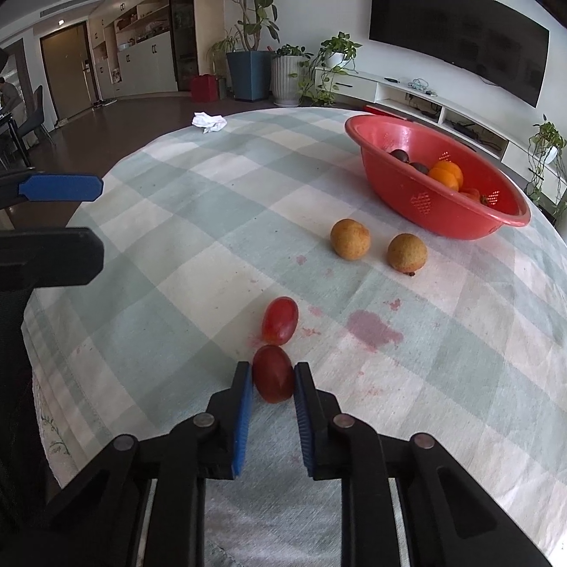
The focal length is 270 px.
Putting the white tissue and the round yellow-brown fruit at x=349, y=235 in a lunchbox without changing their sideways order in the image, on which side does the round yellow-brown fruit at x=349, y=235 end up: left or right? right
Would a stick that only spans the distance from the camera to the red fruit at x=281, y=317 be long enough to touch the white tissue from the camera? no
If you crop this photo from the top edge downward, is the white tissue the last of the two to be cut away, compared with the round yellow-brown fruit at x=349, y=235? no
If the box drawn around the round yellow-brown fruit at x=349, y=235 is expanded until it covers the white tissue too, which vertical edge of the box stays where it was, the left or right one? right
With only the camera's flash lighting them and equally reflective surfaces, which should I tell someone will look brighter, the red fruit at x=281, y=317 or the white tissue? the red fruit
Reading the image from its top edge downward, does the red fruit at x=281, y=317 come after the white tissue? yes
